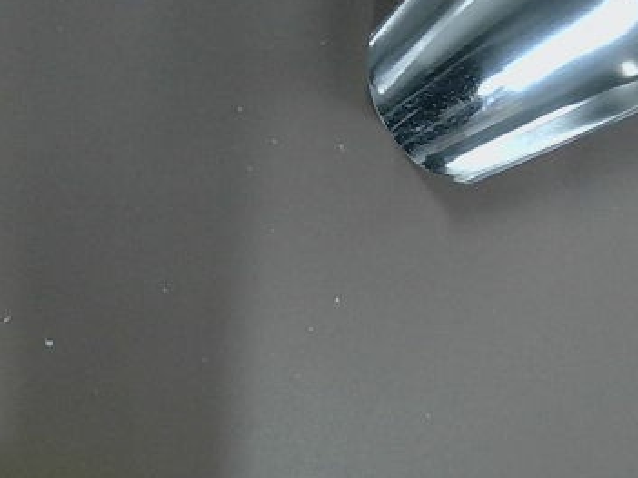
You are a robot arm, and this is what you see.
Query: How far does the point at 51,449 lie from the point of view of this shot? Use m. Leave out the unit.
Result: 0.361
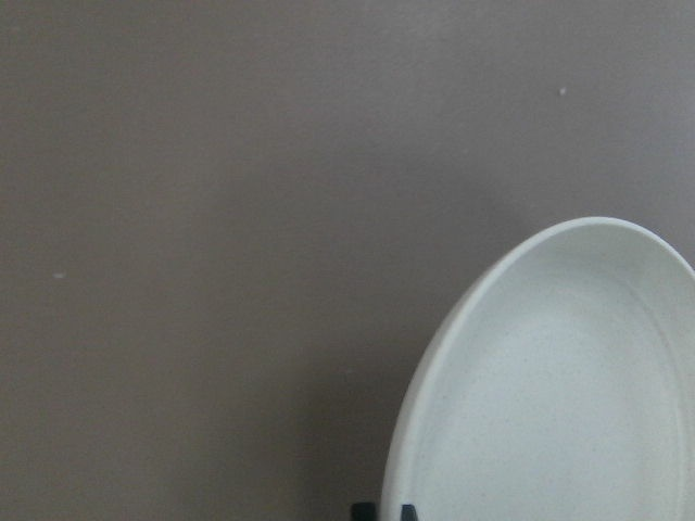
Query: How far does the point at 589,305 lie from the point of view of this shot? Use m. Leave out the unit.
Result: 0.221
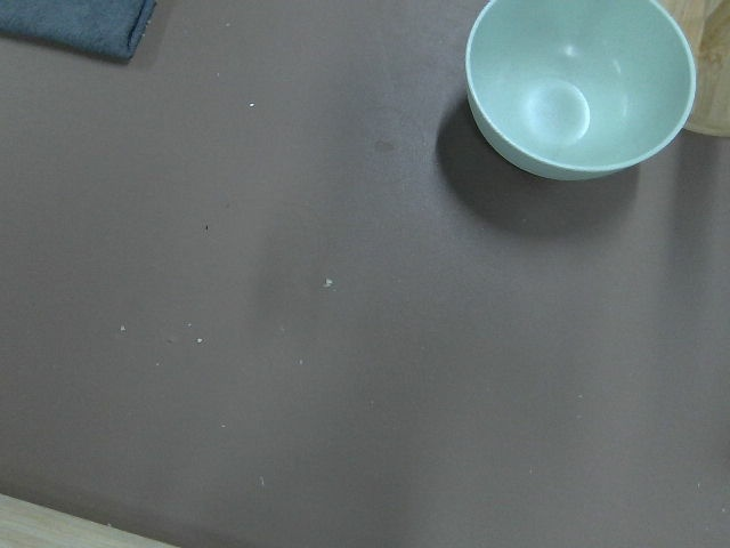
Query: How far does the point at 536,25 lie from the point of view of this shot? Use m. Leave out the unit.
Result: 0.345
